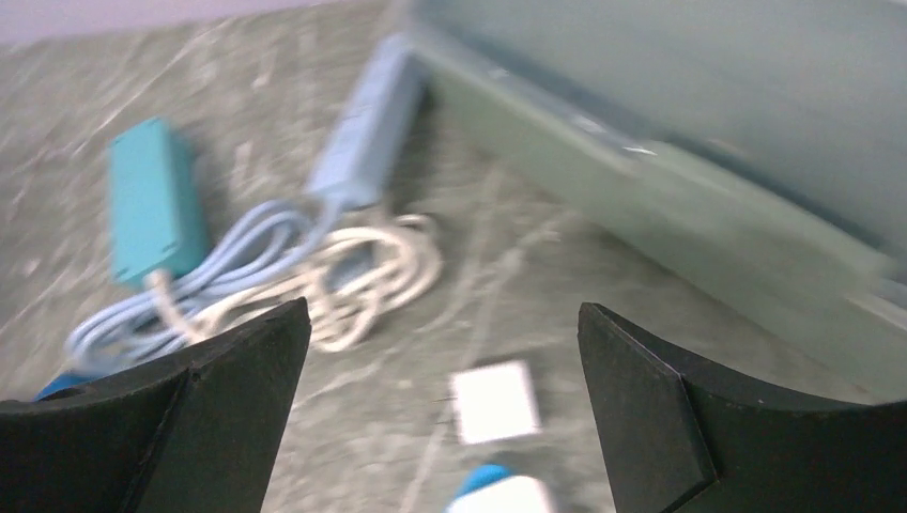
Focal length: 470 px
(1) Tell me the distance from the viewpoint to the teal power strip seen at [158, 234].
Solution: ~0.320m
(2) Does the white cube socket seen at [492, 392] fit in 0.07m of space side to side? (yes/no)
Solution: yes
(3) Depth to the white cube socket seen at [492, 392], please.
Solution: ~0.265m
